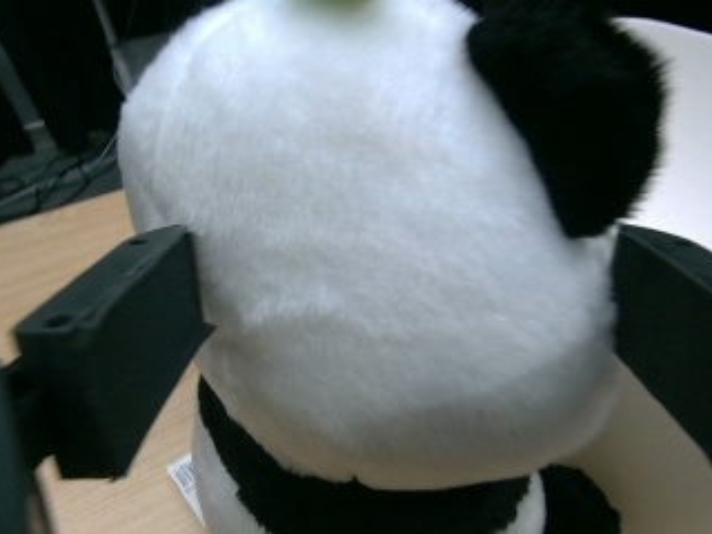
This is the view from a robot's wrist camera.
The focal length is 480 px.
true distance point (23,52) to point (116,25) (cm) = 32
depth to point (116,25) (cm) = 173
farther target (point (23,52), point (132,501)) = point (23,52)
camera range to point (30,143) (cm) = 193
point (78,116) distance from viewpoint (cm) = 188
